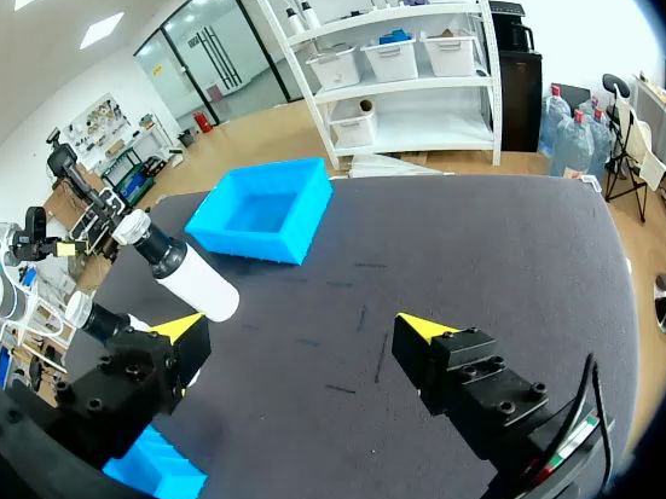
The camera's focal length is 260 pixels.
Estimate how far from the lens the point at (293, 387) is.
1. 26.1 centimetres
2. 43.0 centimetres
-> 1
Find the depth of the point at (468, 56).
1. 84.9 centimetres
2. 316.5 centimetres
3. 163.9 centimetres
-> 1
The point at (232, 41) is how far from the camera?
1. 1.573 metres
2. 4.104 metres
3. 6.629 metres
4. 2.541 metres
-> 4
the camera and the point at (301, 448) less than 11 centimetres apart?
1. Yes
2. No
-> 2
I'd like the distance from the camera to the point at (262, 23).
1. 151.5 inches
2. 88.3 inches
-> 2
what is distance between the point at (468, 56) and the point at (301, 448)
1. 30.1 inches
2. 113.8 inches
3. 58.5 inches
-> 3
